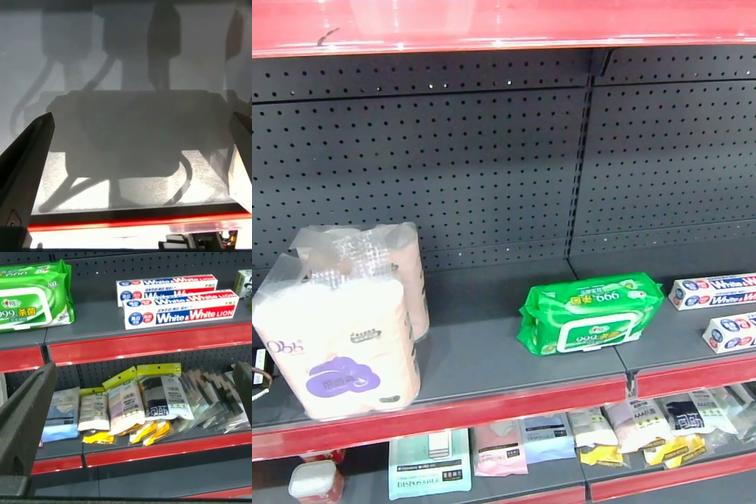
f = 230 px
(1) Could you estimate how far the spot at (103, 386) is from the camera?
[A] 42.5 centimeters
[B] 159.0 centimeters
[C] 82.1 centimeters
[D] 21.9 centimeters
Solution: [C]
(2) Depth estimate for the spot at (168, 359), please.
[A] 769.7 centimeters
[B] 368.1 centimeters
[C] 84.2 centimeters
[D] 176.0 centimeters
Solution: [C]
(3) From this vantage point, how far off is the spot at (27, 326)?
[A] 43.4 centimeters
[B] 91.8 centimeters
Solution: [A]
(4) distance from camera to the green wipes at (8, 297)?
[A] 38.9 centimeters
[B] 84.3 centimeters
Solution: [A]
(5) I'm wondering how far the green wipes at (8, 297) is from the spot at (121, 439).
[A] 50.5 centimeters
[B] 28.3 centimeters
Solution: [A]
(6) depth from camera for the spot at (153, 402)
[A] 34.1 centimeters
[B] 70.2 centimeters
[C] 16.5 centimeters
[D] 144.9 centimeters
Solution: [B]
